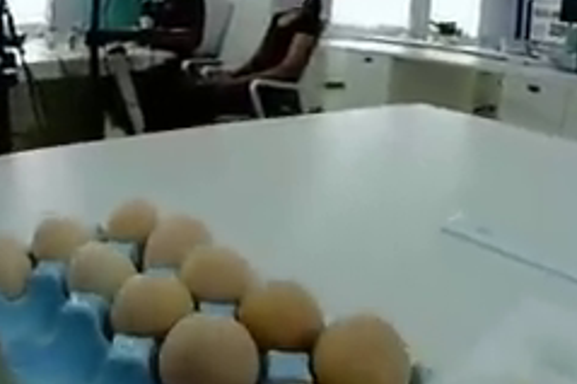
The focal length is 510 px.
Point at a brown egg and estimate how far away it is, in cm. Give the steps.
Location: (278, 312)
Endpoints: (237, 313), (319, 317)
Span in the image = √((319 - 237)² + (317 - 313)²) = 82 px
Physical span ≈ 3.8 cm
Distance from the camera = focal length × physical span / span in the image = 510 × 3.8 / 82 = 23.6 cm
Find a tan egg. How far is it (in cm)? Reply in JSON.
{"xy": [208, 361], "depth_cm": 18.7}
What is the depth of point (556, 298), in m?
0.34
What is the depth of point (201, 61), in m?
2.83
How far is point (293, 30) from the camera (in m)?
2.41
